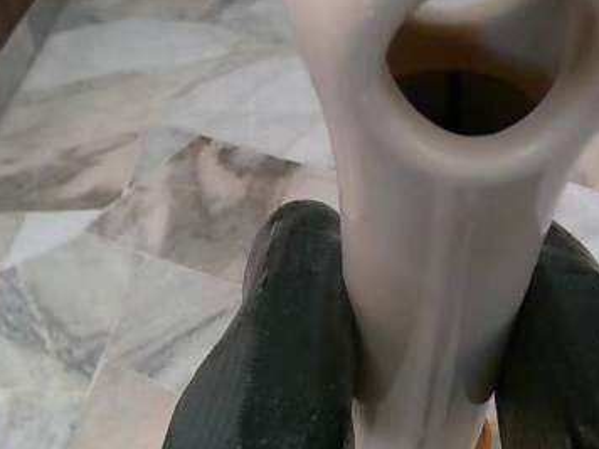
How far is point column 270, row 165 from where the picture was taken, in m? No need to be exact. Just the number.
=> 1.28
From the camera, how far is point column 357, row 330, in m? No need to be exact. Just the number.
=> 0.08
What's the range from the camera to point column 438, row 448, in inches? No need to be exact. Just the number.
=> 4
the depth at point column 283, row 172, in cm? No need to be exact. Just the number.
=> 126
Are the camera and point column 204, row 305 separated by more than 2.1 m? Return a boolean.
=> False
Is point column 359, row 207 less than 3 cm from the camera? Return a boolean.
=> False
